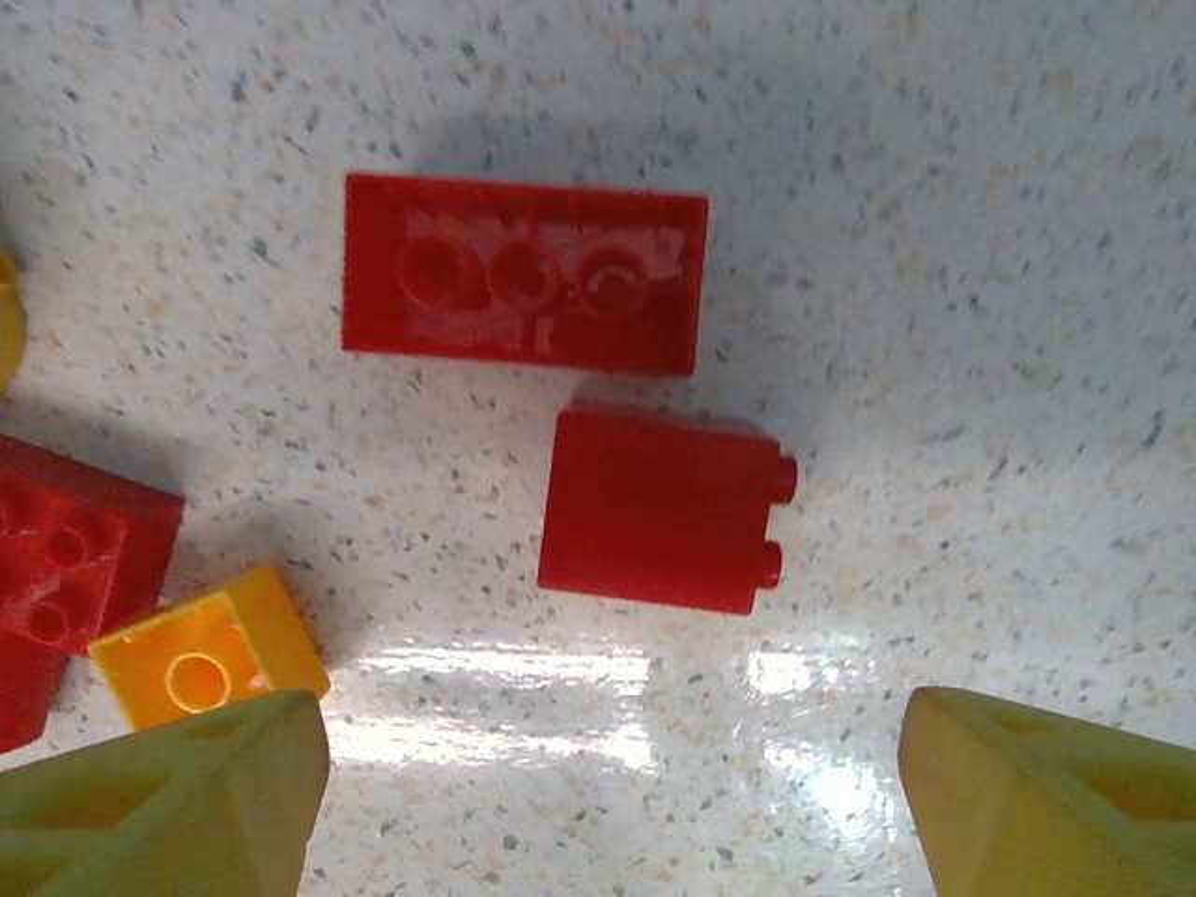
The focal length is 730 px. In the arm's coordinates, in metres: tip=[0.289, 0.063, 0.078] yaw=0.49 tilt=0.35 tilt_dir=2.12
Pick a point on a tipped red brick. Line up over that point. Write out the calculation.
Tipped red brick: pixel (654, 507)
Going straight down, the gripper lands at: (616, 581)
Offset right in the picture ≈ 0.008 m
Offset up in the picture ≈ 0.022 m
Picture right, in the arm's axes = (cos(yaw), sin(yaw)) = (cos(0.49), sin(0.49)) = (0.882, 0.471)
Picture up, in the arm's axes = (-sin(yaw), cos(yaw)) = (-0.471, 0.882)
Move = offset right · picture right + offset up · picture up = 0.008 · (0.882, 0.471) + 0.022 · (-0.471, 0.882) = (-0.003, 0.023) m
Target = tip + move = (0.289, 0.063) + (-0.003, 0.023) = (0.286, 0.086) m
Distance to move = √((-0.003)² + 0.023²) = 0.023 m
Lined up before moving (within 0.02 m)? 0.023 ≥ 0.02, so no
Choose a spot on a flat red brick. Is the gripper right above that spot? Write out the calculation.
Flat red brick: pixel (524, 273)
Going straight down, the gripper lands at: (616, 581)
Offset right in the picture ≈ -0.015 m
Offset up in the picture ≈ 0.063 m
Picture right, in the arm's axes = (cos(yaw), sin(yaw)) = (cos(0.49), sin(0.49)) = (0.882, 0.471)
Picture up, in the arm's axes = (-sin(yaw), cos(yaw)) = (-0.471, 0.882)
Move = offset right · picture right + offset up · picture up = -0.015 · (0.882, 0.471) + 0.063 · (-0.471, 0.882) = (-0.043, 0.049) m
Target = tip + move = (0.289, 0.063) + (-0.043, 0.049) = (0.246, 0.112) m
Distance to move = √((-0.043)² + 0.049²) = 0.065 m
Lined up (within 0.02 m)? 0.065 ≥ 0.02, so no
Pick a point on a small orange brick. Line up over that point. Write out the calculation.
Small orange brick: pixel (208, 654)
Going straight down, the gripper lands at: (616, 581)
Offset right in the picture ≈ -0.079 m
Offset up in the picture ≈ -0.009 m
Picture right, in the arm's axes = (cos(yaw), sin(yaw)) = (cos(0.49), sin(0.49)) = (0.882, 0.471)
Picture up, in the arm's axes = (-sin(yaw), cos(yaw)) = (-0.471, 0.882)
Move = offset right · picture right + offset up · picture up = -0.079 · (0.882, 0.471) + (-0.009) · (-0.471, 0.882) = (-0.065, -0.045) m
Target = tip + move = (0.289, 0.063) + (-0.065, -0.045) = (0.224, 0.018) m
Distance to move = √((-0.065)² + (-0.045)²) = 0.079 m
Lined up before moving (within 0.02 m)? 0.079 ≥ 0.02, so no
